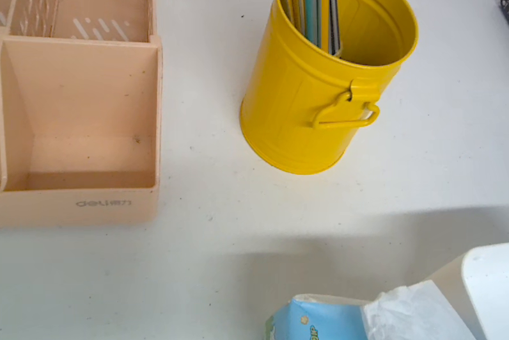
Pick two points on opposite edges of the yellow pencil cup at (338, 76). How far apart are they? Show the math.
Actual size ~ 8.0 cm
Endpoints: (263, 38), (380, 97)
Apparent size = sqrt((380 - 263)**2 + (97 - 38)**2) = 131 px
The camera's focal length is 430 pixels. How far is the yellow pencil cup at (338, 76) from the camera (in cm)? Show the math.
Depth = focal length * actual size / apparent size = 430 * 8.0 / 131 = 26.3 cm
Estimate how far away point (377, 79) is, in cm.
25.0
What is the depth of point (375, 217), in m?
0.322
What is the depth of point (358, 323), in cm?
22.0
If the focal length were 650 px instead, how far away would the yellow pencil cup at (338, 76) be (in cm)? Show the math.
Depth = focal length * actual size / apparent size = 650 * 8.0 / 131 = 39.7 cm
